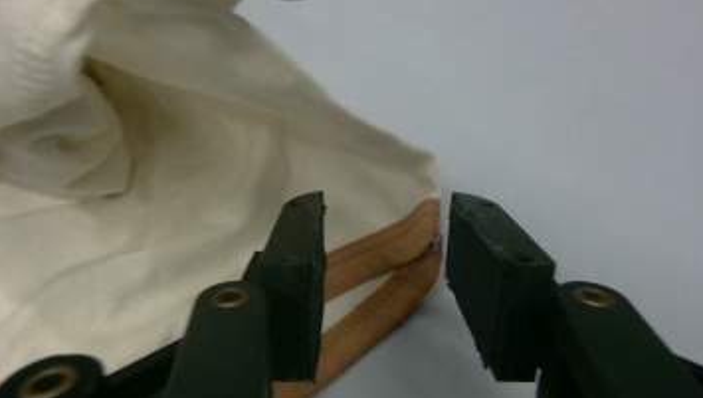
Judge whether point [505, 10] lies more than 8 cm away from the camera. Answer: yes
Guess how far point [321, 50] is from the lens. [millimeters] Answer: I'd estimate 175 mm.
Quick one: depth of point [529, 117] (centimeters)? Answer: Estimated at 15 cm.
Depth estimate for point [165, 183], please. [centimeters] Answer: Approximately 13 cm.
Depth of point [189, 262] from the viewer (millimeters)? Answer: Depth: 111 mm.
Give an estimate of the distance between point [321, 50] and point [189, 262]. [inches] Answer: Straight line: 4 in.
